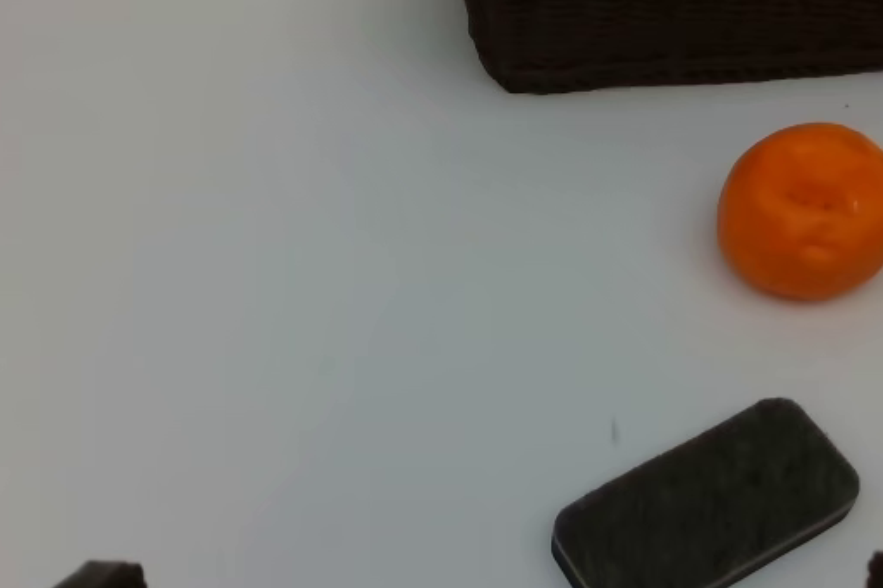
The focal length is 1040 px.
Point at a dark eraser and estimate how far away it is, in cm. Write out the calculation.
Location: (719, 505)
Edge pixels: (667, 451), (741, 577)
Size in the image = √((741 − 667)² + (577 − 451)²) = 146 px
Real size ≈ 5.2 cm
Distance = focal length × real size ÷ size in the image = 1040 × 5.2 ÷ 146 = 37.0 cm
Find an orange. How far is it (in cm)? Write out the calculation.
Location: (813, 206)
Edge pixels: (811, 123), (811, 300)
Size in the image = 300 − 123 = 177 px
Real size ≈ 7.4 cm
Distance = focal length × real size ÷ size in the image = 1040 × 7.4 ÷ 177 = 43.5 cm
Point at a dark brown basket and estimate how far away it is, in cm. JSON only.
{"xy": [586, 0], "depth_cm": 46.6}
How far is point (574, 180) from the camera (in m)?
0.492
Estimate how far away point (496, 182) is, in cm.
49.1
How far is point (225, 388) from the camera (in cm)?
42.7
